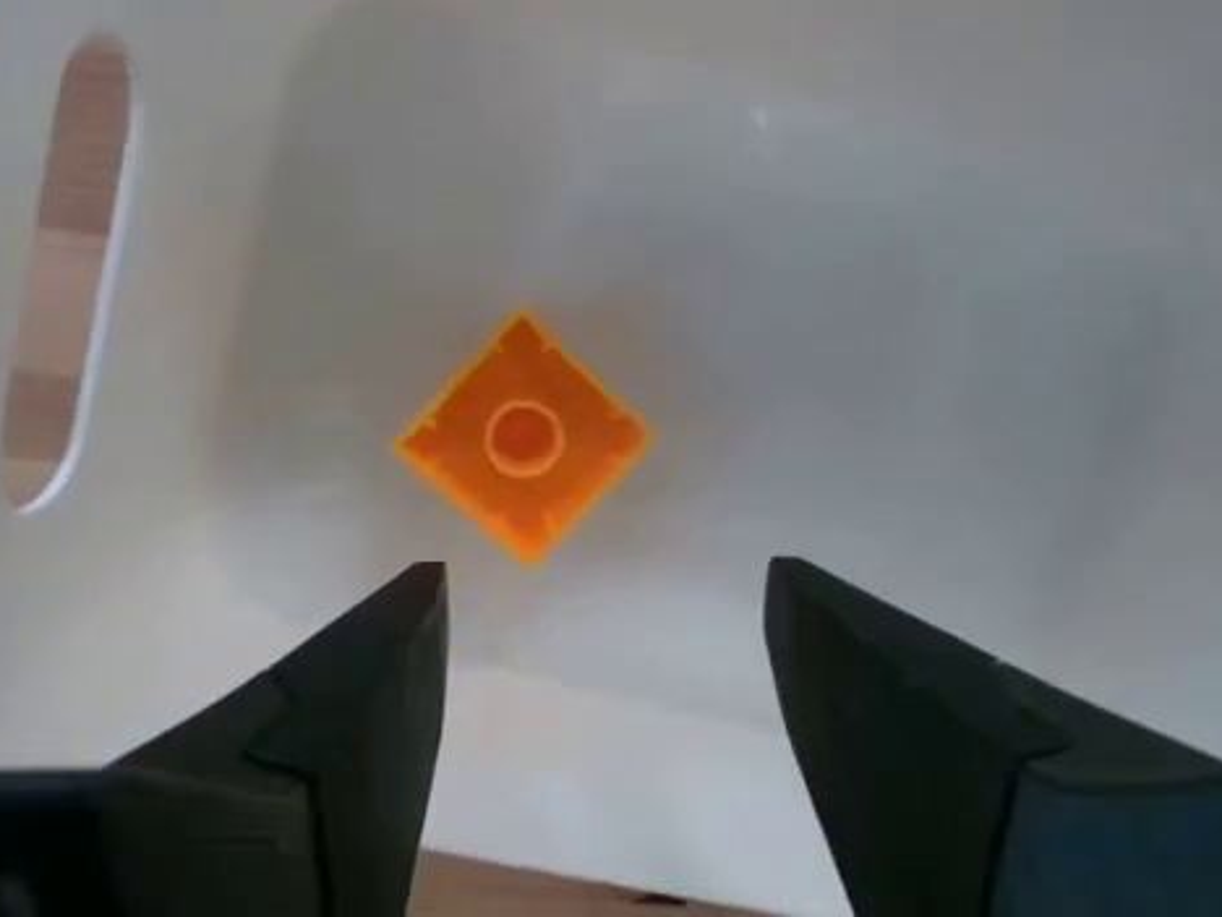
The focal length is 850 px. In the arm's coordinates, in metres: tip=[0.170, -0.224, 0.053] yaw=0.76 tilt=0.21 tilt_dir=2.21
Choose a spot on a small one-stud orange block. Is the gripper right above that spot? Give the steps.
Small one-stud orange block: at (520, 445)
Spot straight below the gripper: (588, 515)
Error right in the picture ≈ -0.012 m
Error up in the picture ≈ 0.012 m
Picture right, in the arm's axes = (cos(yaw), sin(yaw)) = (cos(0.76), sin(0.76)) = (0.725, 0.689)
Picture up, in the arm's axes = (-sin(yaw), cos(yaw)) = (-0.689, 0.725)
Move = error right × picture right + error up × picture up = -0.012 × (0.725, 0.689) + 0.012 × (-0.689, 0.725) = (-0.017, 0.000) m
New position = tip + move = (0.170, -0.224) + (-0.017, 0.000) = (0.153, -0.224) m
Distance to move = √((-0.017)² + 0.000²) = 0.017 m
Lined up (within 0.02 m)? 0.017 < 0.02, so yes
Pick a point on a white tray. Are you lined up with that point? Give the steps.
White tray: at (938, 288)
Spot straight below the gripper: (588, 515)
Error right in the picture ≈ 0.073 m
Error up in the picture ≈ 0.040 m
Picture right, in the arm's axes = (cos(yaw), sin(yaw)) = (cos(0.76), sin(0.76)) = (0.725, 0.689)
Picture up, in the arm's axes = (-sin(yaw), cos(yaw)) = (-0.689, 0.725)
Move = error right × picture right + error up × picture up = 0.073 × (0.725, 0.689) + 0.040 × (-0.689, 0.725) = (0.025, 0.079) m
New position = tip + move = (0.170, -0.224) + (0.025, 0.079) = (0.195, -0.145) m
Distance to move = √(0.025² + 0.079²) = 0.083 m
Lined up (within 0.02 m)? 0.083 ≥ 0.02, so no
